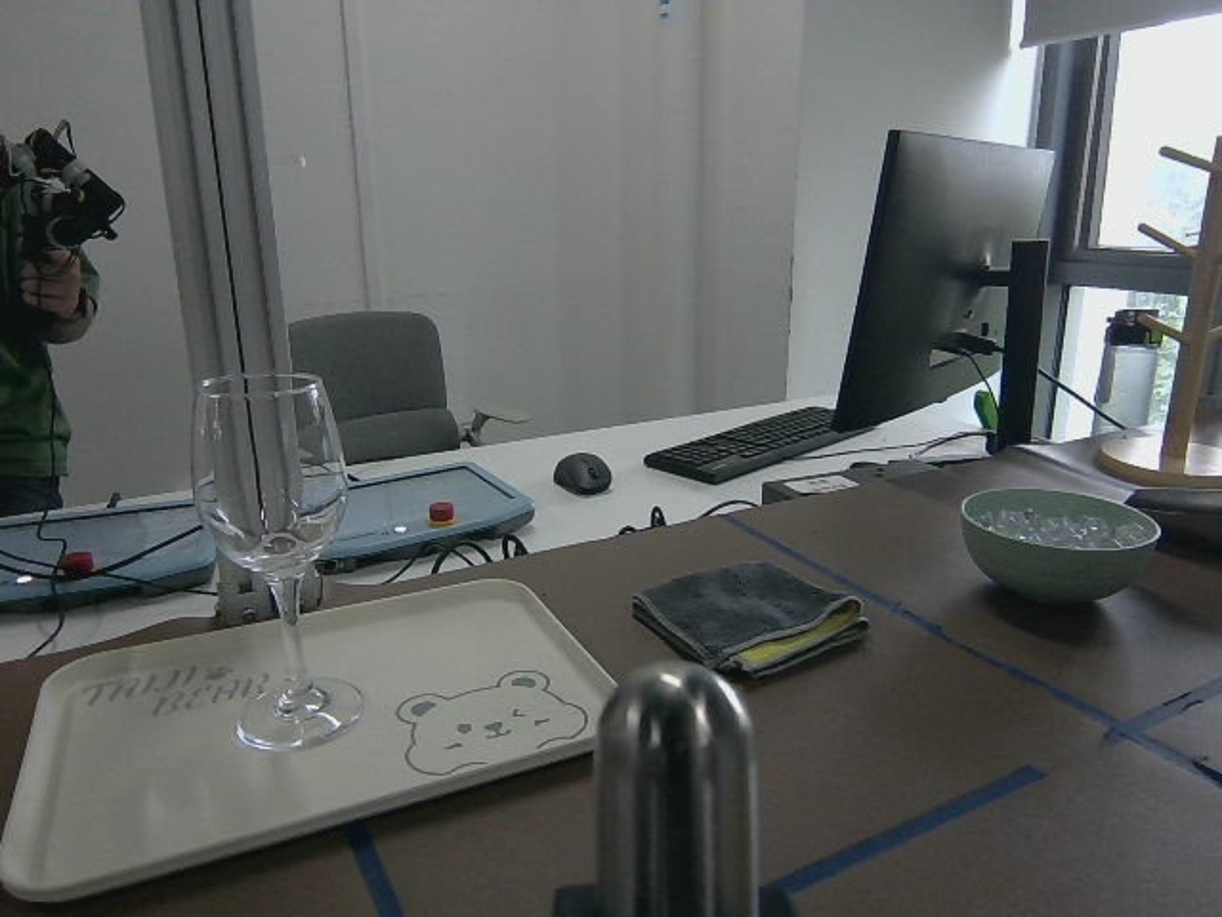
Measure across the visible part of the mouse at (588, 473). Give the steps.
Actual size ~ 8.0 cm
Opposite edges: (554, 473), (610, 473)
Size in pixels = 610 - 554 = 56 px
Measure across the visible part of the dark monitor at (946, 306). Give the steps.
Actual size ~ 31.6 cm
Opposite edges: (934, 402), (969, 141)
Size in pixels = sqrt((969 - 934)**2 + (402 - 141)**2) = 263 px
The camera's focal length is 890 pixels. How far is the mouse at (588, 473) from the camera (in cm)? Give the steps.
Distance from the camera = focal length * actual size / size in pixels = 890 * 8.0 / 56 = 127.1 cm
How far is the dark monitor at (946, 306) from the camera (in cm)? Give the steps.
Distance from the camera = focal length * actual size / size in pixels = 890 * 31.6 / 263 = 106.9 cm
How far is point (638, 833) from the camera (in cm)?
11.2
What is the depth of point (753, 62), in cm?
239.8
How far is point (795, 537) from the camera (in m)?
0.781
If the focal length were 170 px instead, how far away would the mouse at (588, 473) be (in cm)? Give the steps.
Distance from the camera = focal length * actual size / size in pixels = 170 * 8.0 / 56 = 24.3 cm
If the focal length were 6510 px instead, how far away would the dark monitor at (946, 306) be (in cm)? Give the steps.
Distance from the camera = focal length * actual size / size in pixels = 6510 * 31.6 / 263 = 782.2 cm
